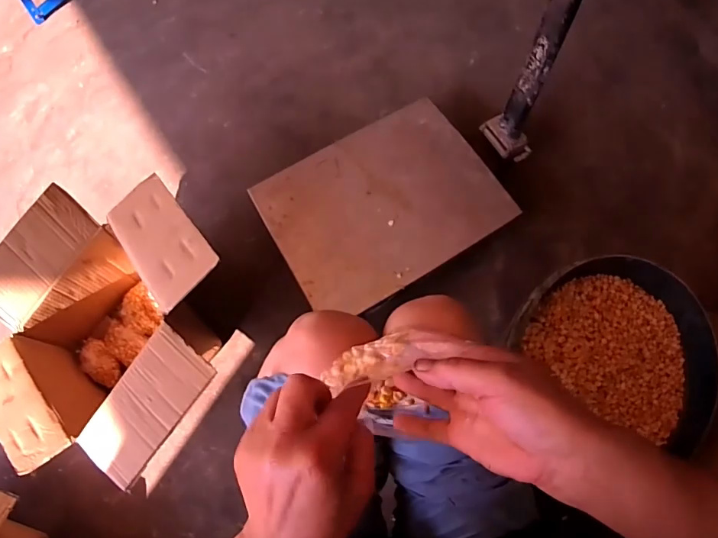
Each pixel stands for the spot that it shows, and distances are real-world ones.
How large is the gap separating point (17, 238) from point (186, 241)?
31.1 cm

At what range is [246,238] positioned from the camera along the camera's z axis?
3.161 feet

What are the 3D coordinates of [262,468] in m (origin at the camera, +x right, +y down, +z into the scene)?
(-0.056, 0.122, 0.263)

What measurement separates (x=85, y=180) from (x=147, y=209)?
1.522ft

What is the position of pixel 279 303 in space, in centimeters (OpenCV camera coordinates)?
(-15.9, 7.1, 93.3)

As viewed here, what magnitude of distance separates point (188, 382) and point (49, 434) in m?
0.281

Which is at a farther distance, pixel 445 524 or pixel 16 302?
pixel 16 302

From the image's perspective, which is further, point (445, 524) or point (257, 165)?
point (257, 165)

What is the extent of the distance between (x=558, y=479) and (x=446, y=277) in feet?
2.253

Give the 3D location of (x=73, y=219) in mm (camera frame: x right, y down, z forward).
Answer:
(-487, -72, 696)

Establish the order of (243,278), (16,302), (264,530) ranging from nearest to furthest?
1. (264,530)
2. (16,302)
3. (243,278)

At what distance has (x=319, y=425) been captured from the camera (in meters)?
0.274

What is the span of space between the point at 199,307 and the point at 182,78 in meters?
0.616

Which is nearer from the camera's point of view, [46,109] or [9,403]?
[9,403]

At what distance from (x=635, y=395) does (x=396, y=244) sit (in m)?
0.481

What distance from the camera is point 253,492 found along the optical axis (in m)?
0.270

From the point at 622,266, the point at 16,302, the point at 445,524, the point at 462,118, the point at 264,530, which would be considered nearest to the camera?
the point at 264,530

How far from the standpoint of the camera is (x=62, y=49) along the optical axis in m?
1.209

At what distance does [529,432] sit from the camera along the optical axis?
0.816ft

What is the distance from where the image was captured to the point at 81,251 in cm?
71.5

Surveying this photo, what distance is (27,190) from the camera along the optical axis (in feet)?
3.407

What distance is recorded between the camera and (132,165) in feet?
3.346

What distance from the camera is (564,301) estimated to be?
60.2 cm
